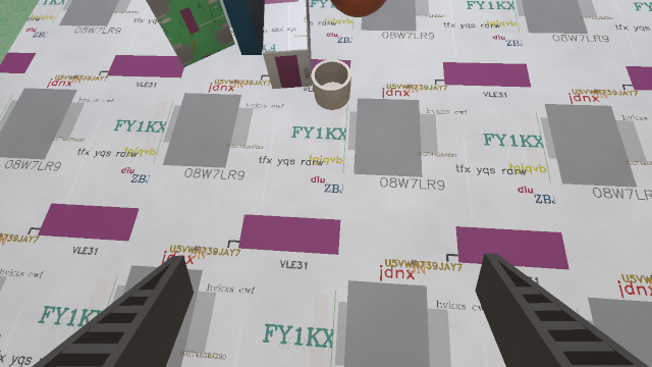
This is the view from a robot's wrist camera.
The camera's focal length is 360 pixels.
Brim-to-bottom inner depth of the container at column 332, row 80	3 centimeters
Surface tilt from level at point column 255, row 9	90°
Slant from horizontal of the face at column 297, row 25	0°
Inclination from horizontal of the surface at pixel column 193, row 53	90°
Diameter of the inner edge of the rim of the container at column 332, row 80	3 centimeters
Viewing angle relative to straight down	26°
